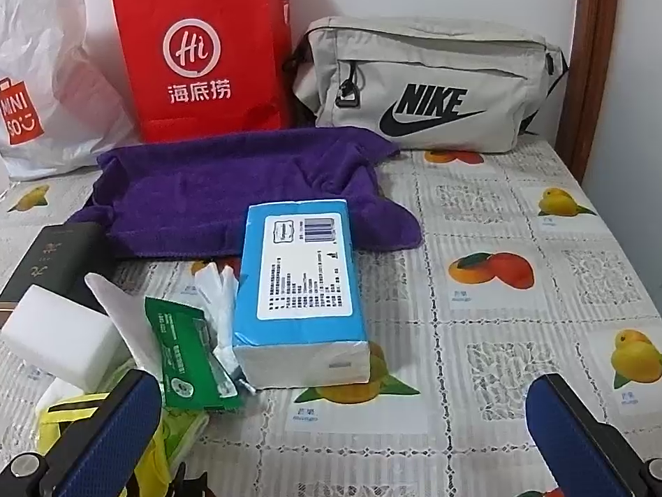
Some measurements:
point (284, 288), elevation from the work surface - 5.9cm
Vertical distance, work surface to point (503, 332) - 0.0cm
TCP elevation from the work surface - 16.2cm
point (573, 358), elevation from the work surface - 0.0cm
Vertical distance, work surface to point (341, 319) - 5.6cm
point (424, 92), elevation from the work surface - 8.7cm
